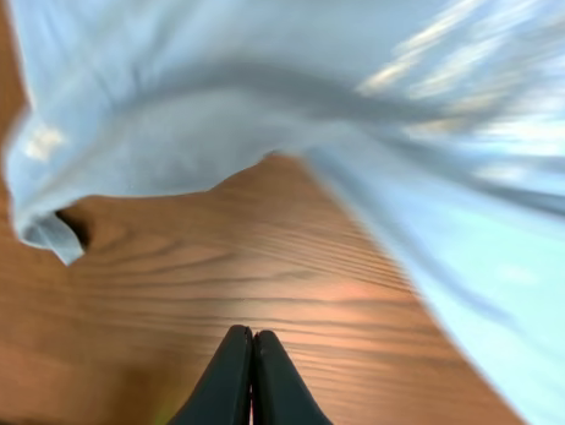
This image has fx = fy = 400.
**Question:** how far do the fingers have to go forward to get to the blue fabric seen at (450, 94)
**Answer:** 12.5 centimetres along the approach axis.

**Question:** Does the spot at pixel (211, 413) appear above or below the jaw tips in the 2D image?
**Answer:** In the 2D image, the spot at pixel (211, 413) is below the jaw tips.

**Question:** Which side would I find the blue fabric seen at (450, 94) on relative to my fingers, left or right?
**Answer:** The answer is right.

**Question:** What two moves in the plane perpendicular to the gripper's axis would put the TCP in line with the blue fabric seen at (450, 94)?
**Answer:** The gripper should go 9.5 centimetres to the right and 3.6 centimetres up.

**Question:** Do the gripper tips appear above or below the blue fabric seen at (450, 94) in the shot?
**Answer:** The gripper tips appear below the blue fabric seen at (450, 94) in the shot.

